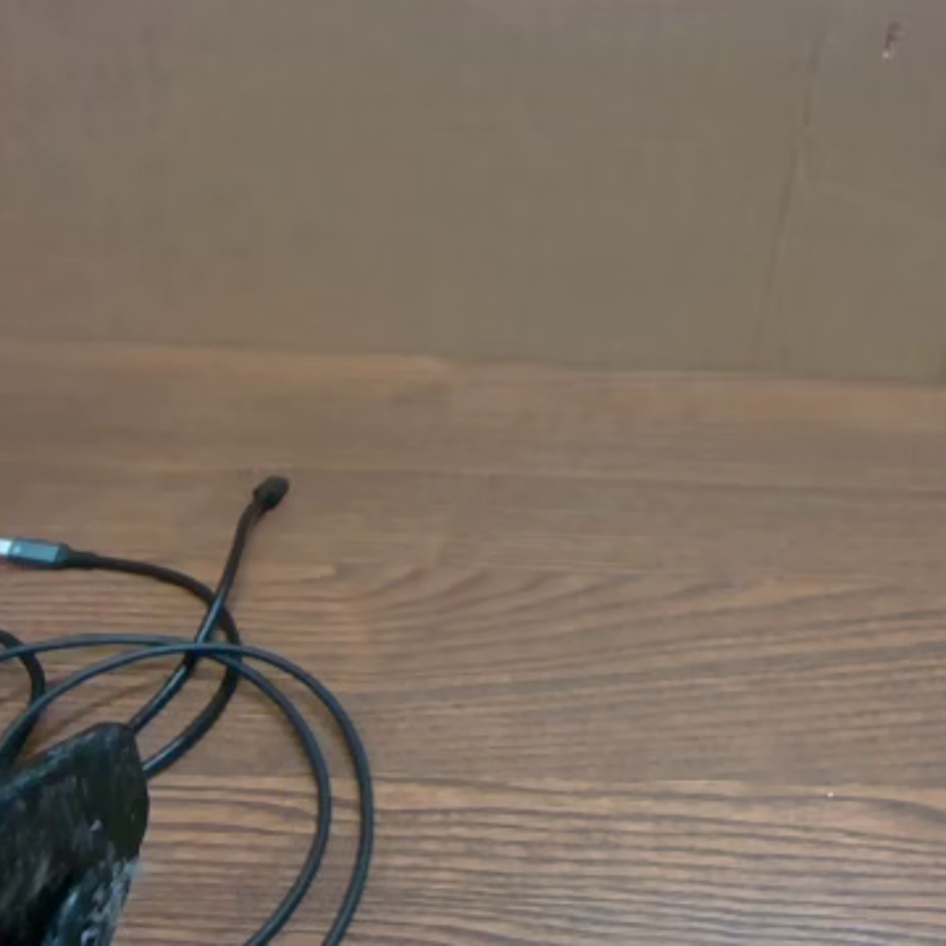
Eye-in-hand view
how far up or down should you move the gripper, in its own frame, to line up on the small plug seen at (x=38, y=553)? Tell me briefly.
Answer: Move 12.5cm down.
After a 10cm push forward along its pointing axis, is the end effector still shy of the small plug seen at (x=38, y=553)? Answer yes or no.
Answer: Yes.
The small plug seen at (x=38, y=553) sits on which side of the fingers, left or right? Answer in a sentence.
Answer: To reach the small plug seen at (x=38, y=553), the hand has to go left.
